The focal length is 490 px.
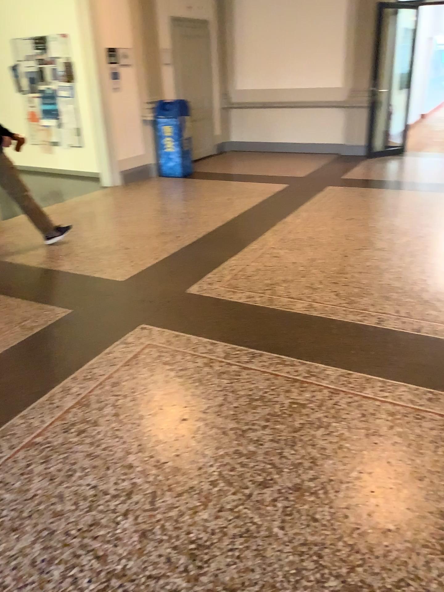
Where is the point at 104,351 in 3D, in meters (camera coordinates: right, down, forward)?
(-0.67, 0.35, 2.82)

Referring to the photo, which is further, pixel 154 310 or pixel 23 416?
pixel 154 310

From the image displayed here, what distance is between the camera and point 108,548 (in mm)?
1651

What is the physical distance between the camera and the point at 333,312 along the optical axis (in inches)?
124

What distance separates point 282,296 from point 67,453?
1834 millimetres

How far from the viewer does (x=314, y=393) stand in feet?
7.86

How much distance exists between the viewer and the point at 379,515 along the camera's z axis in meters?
1.73

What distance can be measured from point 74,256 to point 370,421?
305cm

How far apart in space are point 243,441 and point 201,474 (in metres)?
0.25

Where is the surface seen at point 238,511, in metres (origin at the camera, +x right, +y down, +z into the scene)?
(0.06, 0.80, 1.77)

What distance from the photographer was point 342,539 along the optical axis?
165 cm

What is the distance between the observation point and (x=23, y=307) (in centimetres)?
345

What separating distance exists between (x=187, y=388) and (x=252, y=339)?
1.90 ft

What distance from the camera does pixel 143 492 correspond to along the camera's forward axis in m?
1.87

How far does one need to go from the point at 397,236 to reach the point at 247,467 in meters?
3.22

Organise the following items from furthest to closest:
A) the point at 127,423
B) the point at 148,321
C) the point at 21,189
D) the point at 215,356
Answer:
1. the point at 21,189
2. the point at 148,321
3. the point at 215,356
4. the point at 127,423

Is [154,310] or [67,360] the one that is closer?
[67,360]

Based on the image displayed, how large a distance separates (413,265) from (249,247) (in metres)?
1.38

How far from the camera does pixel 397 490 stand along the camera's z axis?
1.83 metres

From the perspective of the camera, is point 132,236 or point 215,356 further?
point 132,236

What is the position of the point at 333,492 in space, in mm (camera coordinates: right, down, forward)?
(416, 754, 1826)

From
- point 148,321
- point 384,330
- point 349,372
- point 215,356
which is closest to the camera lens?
point 349,372

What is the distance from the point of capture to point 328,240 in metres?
4.49
